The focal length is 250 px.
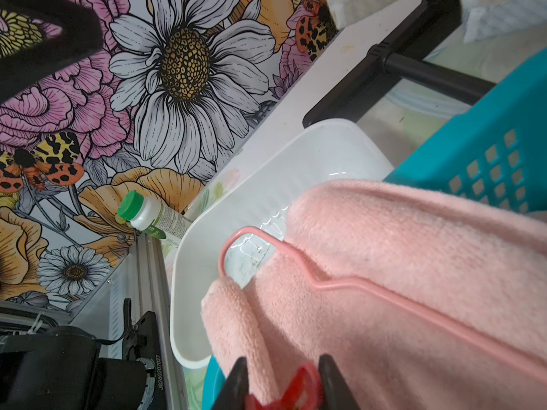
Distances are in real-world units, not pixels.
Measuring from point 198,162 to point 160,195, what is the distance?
0.10 m

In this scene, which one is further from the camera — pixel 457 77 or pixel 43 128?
pixel 43 128

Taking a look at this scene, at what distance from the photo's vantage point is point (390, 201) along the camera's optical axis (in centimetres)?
10.8

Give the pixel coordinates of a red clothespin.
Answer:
(283, 403)

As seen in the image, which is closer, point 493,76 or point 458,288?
point 458,288

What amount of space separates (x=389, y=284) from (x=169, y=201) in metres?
0.51

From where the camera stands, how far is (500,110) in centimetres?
11.9

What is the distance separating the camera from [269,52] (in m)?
0.47

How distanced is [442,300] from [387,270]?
0.02 meters

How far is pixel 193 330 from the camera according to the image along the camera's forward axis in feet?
0.86

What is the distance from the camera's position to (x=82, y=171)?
0.45m

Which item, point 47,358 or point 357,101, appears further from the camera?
point 357,101

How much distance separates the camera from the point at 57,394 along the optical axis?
222mm

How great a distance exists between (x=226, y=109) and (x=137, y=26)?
0.17 meters

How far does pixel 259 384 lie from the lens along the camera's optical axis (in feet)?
0.35

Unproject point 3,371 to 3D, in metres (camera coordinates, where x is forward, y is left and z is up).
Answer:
(0.223, 0.240, -0.138)

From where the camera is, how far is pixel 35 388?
0.718 ft

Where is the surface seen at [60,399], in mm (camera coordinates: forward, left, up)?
(220, 190, -162)
